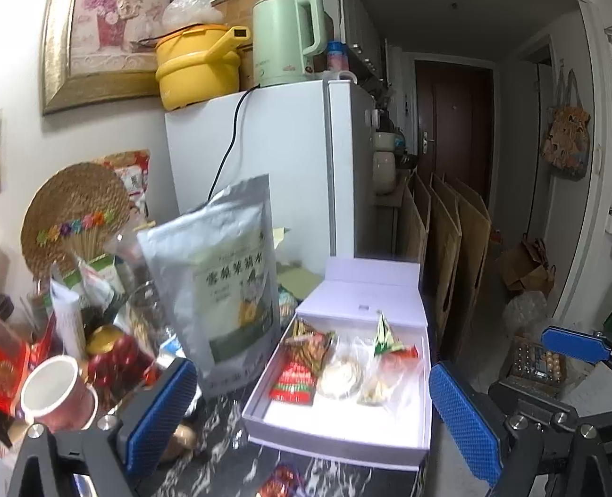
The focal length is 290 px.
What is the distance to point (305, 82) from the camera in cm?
53.9

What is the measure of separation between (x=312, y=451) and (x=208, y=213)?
12.37 inches

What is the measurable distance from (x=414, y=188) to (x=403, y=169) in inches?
41.26

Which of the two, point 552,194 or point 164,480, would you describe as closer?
point 164,480

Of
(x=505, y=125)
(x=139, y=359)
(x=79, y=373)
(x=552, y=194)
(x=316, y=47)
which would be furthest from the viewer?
(x=505, y=125)

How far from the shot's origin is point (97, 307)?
1.078ft

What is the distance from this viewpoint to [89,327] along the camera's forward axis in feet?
1.12

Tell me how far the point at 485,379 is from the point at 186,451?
4.592 feet

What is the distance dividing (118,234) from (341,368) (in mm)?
455

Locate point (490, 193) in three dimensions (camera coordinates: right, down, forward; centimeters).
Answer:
(209.7, -68.9, 281.3)

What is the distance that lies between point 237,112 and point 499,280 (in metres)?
2.27

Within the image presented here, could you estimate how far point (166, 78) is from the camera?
0.57 m

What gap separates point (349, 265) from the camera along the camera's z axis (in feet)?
2.18

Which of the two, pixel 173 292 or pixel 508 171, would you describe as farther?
pixel 508 171

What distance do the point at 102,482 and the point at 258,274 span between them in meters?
0.36

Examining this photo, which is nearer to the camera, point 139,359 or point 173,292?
point 173,292

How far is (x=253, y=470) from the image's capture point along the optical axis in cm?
27.2

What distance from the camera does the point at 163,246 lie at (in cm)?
28.6

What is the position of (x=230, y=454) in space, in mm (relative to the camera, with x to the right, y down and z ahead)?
(-98, 259, 292)

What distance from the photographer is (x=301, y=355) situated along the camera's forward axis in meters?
0.41

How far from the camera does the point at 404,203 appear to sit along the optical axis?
1098 mm

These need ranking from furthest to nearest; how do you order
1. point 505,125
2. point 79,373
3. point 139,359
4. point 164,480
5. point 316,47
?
point 505,125, point 316,47, point 139,359, point 164,480, point 79,373

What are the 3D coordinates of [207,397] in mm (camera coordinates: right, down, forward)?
(-147, 217, 370)
